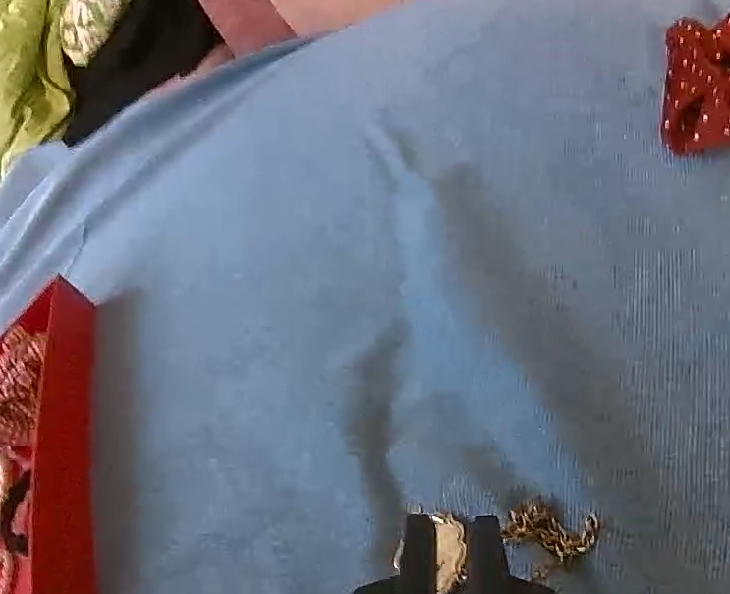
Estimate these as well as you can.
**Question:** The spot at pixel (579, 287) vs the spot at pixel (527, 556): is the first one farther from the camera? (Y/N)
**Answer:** Y.

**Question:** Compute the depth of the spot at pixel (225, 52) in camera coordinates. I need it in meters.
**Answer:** 0.607 m.

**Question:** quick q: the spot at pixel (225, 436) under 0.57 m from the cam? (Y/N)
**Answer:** Y.

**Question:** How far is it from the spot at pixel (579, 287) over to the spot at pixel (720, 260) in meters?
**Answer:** 0.044 m.

